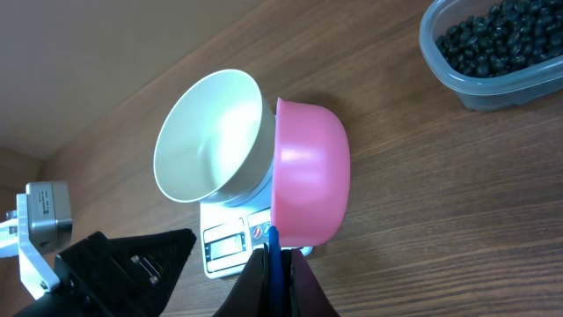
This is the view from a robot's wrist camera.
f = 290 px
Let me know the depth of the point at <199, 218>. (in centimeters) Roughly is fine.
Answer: Roughly 43 cm
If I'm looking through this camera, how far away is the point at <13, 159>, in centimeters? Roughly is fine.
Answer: Roughly 80 cm
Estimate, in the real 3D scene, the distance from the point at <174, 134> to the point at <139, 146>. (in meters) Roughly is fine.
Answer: Roughly 0.26 m
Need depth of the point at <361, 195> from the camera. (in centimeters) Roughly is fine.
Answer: Roughly 31 cm
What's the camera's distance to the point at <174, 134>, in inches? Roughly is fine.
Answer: Roughly 15 in
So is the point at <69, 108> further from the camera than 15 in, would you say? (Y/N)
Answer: Y
